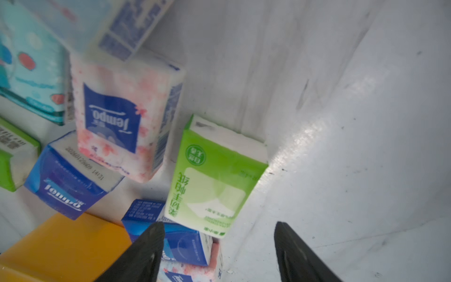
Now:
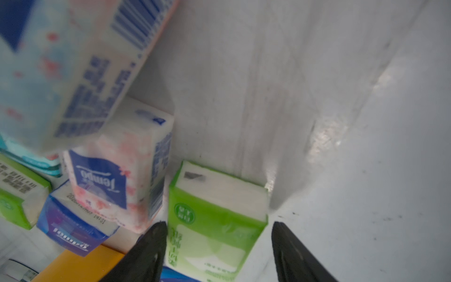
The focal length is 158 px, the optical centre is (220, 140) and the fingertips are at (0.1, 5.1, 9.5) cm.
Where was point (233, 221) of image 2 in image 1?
[239, 163]
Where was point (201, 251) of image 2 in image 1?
[205, 195]
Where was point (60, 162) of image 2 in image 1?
[66, 108]
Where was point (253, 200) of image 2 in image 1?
[256, 148]
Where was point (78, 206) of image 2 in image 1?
[77, 160]
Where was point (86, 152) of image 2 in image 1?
[103, 89]
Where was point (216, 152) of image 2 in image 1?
[220, 108]
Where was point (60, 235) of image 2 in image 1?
[52, 193]
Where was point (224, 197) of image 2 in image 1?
[229, 143]
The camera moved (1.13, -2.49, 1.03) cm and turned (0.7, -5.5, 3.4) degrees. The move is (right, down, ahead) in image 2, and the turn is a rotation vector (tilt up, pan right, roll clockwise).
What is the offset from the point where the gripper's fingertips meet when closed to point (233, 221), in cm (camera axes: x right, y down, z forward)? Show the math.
Same point in image 1: (239, 163)
Lens distortion: small
Corrected for the turn = (239, 163) rotated by (-0.7, 5.5, -3.4) degrees = (256, 164)
Disparity in y = 164 − 221 = -57 px
Pixels from centre = 164 − 140 = 24 px
Depth = (focal length × move down − pixels from centre × move ahead) ÷ disparity = (158 × (-2.49) − 24 × 1.03) ÷ (-57) = (-393.42 − 24.72) ÷ (-57) = -418.14 ÷ (-57) = 7.3 cm
Right of the camera ≈ 0.6 cm
Down from the camera ≈ 3.5 cm
From the fingertips = (right, down, depth) − fingertips = (0.6, 3.5, 7.3) − (0.1, 5.1, 9.5) = (0.5, -1.6, -2.2) cm
Is that point where the fingertips would close? no
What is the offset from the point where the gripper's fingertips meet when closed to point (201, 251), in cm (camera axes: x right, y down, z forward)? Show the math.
Same point in image 1: (205, 195)
Lens distortion: small, but non-square pixels can throw off triangulation
Estimated depth ≈ 8.7 cm
Right of the camera ≈ -1.0 cm
Down from the camera ≈ 5.7 cm
From the fingertips = (right, down, depth) − fingertips = (-1.0, 5.7, 8.7) − (0.1, 5.1, 9.5) = (-1.1, 0.6, -0.8) cm
Is that point where the fingertips would close? yes
